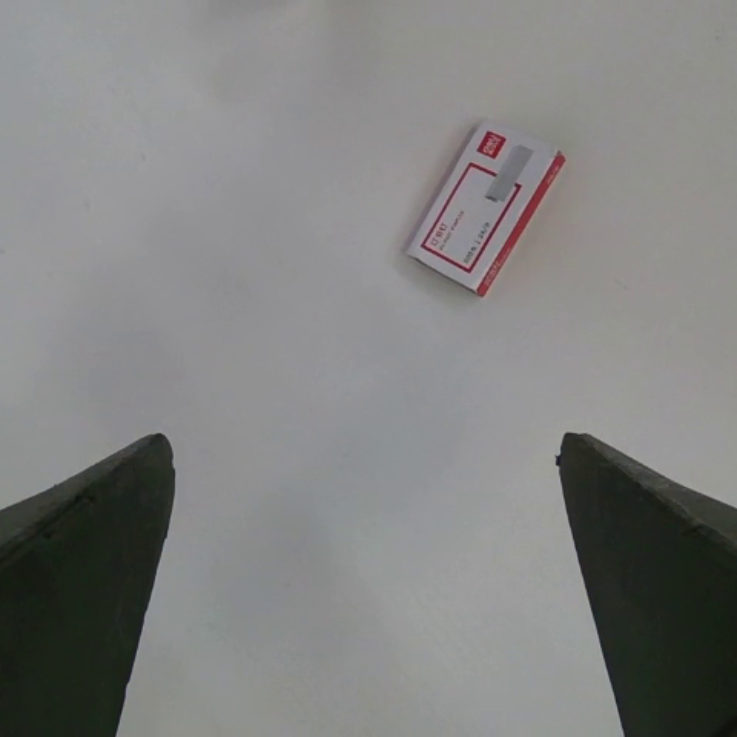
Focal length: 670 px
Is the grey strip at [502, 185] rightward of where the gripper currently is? Yes.
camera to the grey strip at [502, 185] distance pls 11.4 inches.
